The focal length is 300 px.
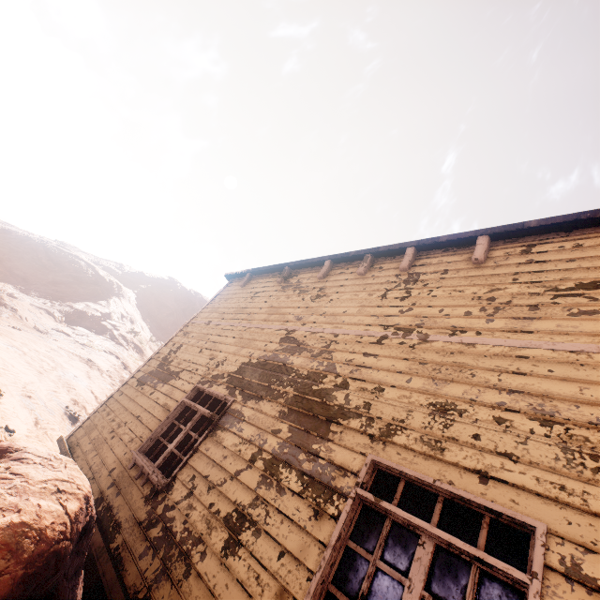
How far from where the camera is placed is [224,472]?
3877mm

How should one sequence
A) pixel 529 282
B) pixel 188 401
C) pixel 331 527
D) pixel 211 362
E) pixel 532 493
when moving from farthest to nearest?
pixel 211 362
pixel 188 401
pixel 529 282
pixel 331 527
pixel 532 493

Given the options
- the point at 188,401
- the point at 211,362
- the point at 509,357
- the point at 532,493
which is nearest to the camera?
the point at 532,493

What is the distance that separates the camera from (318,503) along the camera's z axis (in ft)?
9.68

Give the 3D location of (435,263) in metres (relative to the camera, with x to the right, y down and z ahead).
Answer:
(2.29, -0.61, 5.07)

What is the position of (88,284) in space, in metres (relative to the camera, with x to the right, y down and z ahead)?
(-20.99, -1.54, 29.78)

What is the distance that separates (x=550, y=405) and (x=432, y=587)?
34.9 feet

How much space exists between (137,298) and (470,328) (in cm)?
4325

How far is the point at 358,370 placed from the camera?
4.07 metres

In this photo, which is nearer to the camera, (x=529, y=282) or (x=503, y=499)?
(x=503, y=499)

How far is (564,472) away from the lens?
222cm

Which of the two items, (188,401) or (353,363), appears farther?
(188,401)

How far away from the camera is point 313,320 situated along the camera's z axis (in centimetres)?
563

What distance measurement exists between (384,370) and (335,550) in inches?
76.5

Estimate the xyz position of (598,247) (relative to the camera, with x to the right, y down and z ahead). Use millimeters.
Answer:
(3639, -646, 3656)

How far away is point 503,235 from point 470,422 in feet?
10.2

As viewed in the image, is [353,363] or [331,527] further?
[353,363]

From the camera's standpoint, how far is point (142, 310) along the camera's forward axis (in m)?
38.5

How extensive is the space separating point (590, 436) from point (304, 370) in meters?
3.19

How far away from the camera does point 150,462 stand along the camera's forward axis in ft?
15.8

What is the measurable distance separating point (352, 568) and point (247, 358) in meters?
3.75

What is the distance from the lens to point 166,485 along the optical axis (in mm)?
4168

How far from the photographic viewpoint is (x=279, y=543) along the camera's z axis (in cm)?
285
